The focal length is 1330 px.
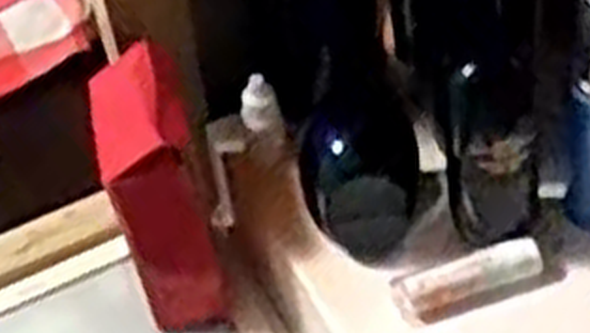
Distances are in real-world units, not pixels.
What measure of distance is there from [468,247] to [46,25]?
71.9cm

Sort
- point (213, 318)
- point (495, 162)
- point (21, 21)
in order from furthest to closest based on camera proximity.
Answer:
point (21, 21) → point (213, 318) → point (495, 162)

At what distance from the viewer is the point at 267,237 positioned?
0.681 meters

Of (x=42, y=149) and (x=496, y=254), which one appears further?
(x=42, y=149)

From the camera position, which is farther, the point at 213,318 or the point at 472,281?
the point at 213,318

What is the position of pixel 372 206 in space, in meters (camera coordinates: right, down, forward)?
(0.036, 0.018, 0.607)

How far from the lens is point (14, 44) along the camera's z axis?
1.256 metres

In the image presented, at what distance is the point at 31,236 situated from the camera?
2.459 feet

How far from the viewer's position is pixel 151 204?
25.01 inches

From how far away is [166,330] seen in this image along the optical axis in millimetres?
684

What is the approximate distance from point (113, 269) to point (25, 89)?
58.7 cm

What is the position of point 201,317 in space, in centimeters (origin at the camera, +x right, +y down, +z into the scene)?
(-4.8, 7.8, 69.5)

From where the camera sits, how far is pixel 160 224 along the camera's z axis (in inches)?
25.45

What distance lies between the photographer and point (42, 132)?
132.9cm

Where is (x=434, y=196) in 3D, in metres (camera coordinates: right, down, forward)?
(0.070, 0.015, 0.663)

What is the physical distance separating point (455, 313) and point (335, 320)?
57 millimetres

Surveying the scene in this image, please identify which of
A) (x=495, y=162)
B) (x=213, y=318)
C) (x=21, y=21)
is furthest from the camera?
(x=21, y=21)

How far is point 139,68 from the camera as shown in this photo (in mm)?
635

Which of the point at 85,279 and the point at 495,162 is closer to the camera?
the point at 495,162

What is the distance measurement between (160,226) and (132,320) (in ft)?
0.249

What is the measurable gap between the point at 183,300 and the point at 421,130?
0.150 metres

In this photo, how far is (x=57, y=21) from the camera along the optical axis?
125.4cm

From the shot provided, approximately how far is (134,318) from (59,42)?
0.612 m
